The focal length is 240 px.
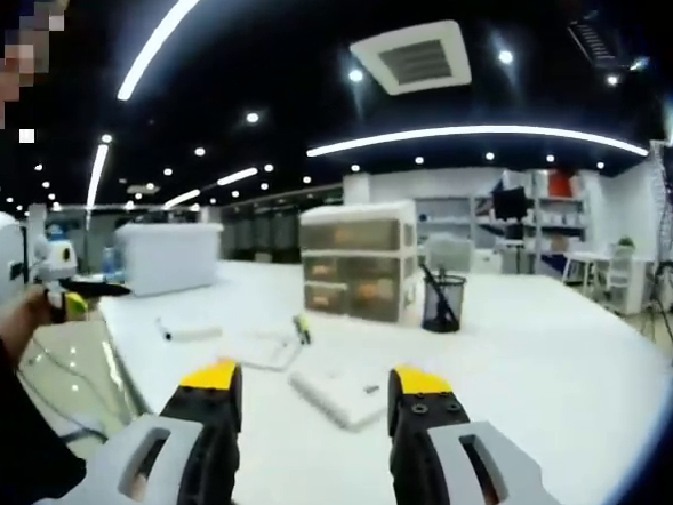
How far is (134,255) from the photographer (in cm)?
58.2

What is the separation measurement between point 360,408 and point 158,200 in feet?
22.770

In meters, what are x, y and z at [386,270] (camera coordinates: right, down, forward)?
(0.095, 0.033, 0.452)

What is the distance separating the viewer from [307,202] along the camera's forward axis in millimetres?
5694

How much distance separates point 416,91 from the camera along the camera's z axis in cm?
237.4

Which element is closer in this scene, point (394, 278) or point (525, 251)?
point (394, 278)

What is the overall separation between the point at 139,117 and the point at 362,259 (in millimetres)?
3855

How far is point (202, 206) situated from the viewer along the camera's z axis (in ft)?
17.912

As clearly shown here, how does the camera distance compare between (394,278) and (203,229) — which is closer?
(394,278)

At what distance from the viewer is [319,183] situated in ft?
18.642

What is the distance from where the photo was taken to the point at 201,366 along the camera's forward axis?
0.913 feet

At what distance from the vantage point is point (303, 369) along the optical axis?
284 mm

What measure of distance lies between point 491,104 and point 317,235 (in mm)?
3340

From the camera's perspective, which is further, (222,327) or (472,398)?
(222,327)

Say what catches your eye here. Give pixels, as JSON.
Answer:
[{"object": "mesh pen cup", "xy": [441, 305]}]

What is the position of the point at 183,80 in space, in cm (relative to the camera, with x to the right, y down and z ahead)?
(-168.9, -198.9, 180.7)

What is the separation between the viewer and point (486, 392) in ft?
0.686

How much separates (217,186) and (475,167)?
20.459 feet
